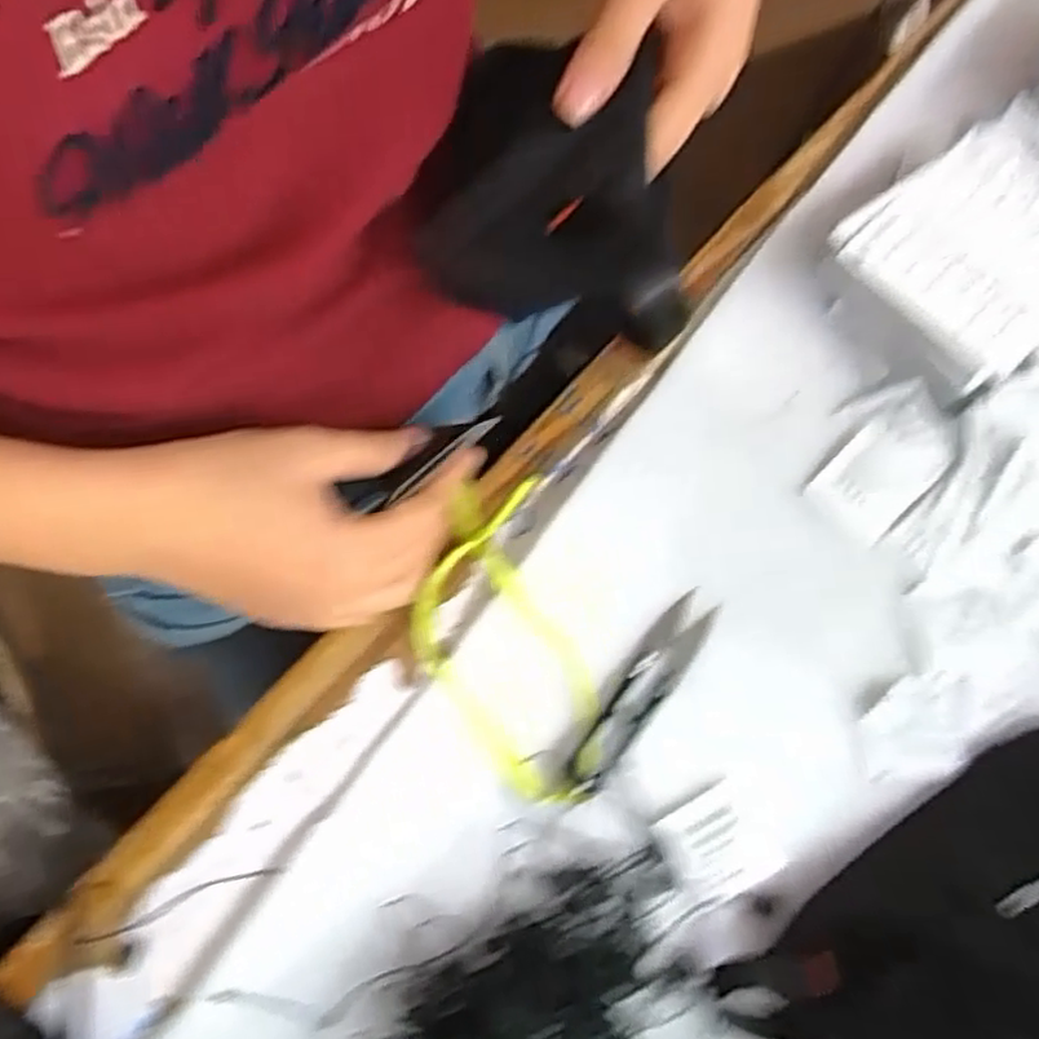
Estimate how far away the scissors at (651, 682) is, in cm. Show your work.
Edges: (712, 607), (580, 789)
Physical size across the view ~ 9.9 cm
Size in the image = sqrt((712 - 580)**2 + (789 - 607)**2) = 225 px
Focal length ~ 790 px
Distance = focal length * physical size / size in the image = 790 * 9.9 / 225 = 34.8 cm
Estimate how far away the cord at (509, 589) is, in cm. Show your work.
Edges: (465, 487), (548, 804)
Physical size across the view ~ 14.5 cm
Size in the image = sqrt((548 - 465)**2 + (804 - 487)**2) = 328 px
Distance = focal length * physical size / size in the image = 790 * 14.5 / 328 = 34.9 cm
